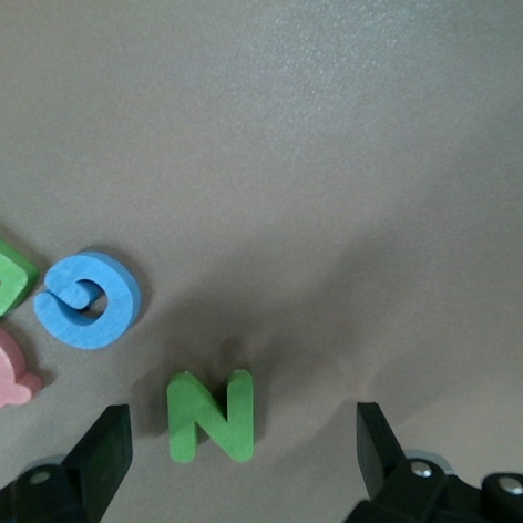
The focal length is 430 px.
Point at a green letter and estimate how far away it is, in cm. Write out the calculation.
Location: (194, 407)
Endpoints: (169, 417), (253, 415)
Apparent size = sqrt((253 - 169)^2 + (417 - 415)^2) = 84 px
True size ≈ 2.9 cm
Distance from the camera = focal length * true size / apparent size = 430 * 2.9 / 84 = 14.8 cm
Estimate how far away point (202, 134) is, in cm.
13.9
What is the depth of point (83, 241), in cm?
14.4
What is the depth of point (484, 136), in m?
0.141
